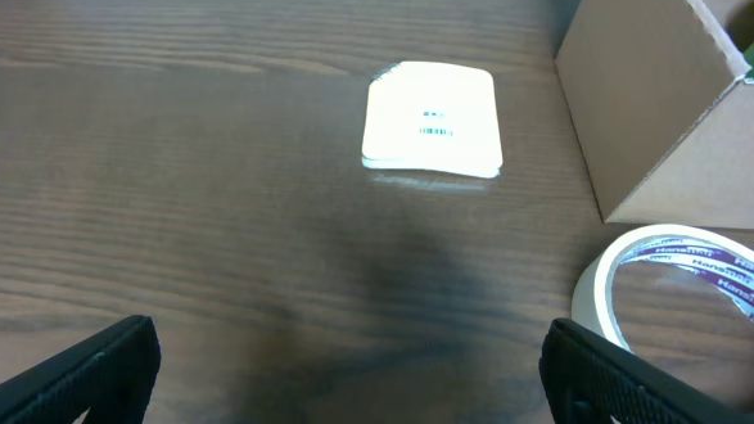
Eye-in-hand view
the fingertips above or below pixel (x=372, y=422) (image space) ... above
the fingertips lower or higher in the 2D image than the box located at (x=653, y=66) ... lower
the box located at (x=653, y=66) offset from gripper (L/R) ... 0.13 metres right
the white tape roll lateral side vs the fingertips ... right
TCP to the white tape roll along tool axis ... 0.09 metres
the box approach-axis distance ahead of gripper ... 0.12 metres
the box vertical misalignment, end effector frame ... 0.04 metres up
